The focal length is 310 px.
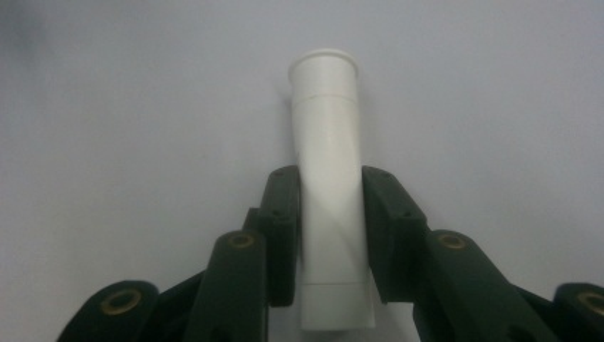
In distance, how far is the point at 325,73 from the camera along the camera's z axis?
9.0cm

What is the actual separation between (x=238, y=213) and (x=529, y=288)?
103mm

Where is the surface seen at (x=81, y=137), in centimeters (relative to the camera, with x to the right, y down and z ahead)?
(-8.8, -1.4, 12.4)

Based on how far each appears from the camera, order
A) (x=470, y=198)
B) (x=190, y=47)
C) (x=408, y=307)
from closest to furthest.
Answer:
1. (x=408, y=307)
2. (x=470, y=198)
3. (x=190, y=47)

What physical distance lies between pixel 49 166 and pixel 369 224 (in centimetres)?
12.2

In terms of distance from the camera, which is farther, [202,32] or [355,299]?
[202,32]

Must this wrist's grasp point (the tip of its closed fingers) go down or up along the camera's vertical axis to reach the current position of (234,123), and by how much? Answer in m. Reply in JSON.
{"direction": "up", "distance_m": 0.026}

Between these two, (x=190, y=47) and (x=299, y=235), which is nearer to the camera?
(x=299, y=235)

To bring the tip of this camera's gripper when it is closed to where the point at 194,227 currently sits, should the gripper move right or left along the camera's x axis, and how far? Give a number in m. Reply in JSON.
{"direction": "left", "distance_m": 0.047}

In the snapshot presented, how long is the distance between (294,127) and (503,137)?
3.56 inches

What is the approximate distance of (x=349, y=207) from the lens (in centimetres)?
8.0

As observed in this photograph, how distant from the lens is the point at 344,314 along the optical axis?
2.91 inches

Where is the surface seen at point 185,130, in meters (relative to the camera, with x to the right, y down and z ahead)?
(-0.047, -0.016, 0.125)

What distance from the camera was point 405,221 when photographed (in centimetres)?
6.7

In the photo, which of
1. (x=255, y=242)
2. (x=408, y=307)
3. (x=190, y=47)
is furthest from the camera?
(x=190, y=47)

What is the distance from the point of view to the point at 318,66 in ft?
0.298

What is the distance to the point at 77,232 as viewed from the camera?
109 mm

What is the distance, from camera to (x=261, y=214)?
0.070m

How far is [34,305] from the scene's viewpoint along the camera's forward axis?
0.100 m

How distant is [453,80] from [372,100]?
38mm

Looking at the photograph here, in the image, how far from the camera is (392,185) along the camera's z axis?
79mm

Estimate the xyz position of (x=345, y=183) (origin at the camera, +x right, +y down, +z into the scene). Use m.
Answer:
(0.012, 0.003, 0.082)

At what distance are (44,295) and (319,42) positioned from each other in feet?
0.471

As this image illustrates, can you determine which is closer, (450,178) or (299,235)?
(299,235)

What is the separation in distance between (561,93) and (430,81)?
57 mm

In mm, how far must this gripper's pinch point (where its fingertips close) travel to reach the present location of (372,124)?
35

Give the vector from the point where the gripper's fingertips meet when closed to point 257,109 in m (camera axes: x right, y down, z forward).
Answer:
(-0.027, -0.032, 0.017)
